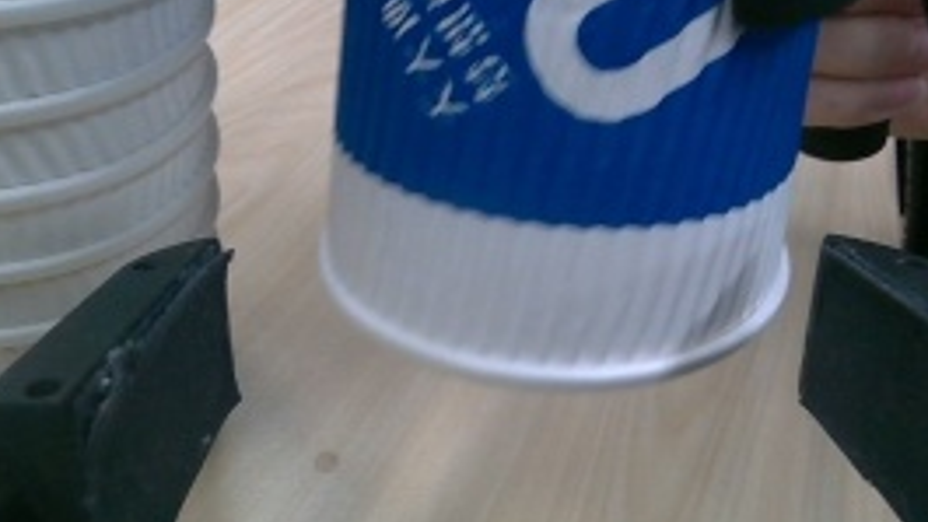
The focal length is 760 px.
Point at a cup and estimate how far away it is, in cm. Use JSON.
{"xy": [572, 110], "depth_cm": 8.5}
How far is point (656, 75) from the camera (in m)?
0.083
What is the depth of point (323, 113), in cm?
31.4
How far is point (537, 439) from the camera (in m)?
0.211
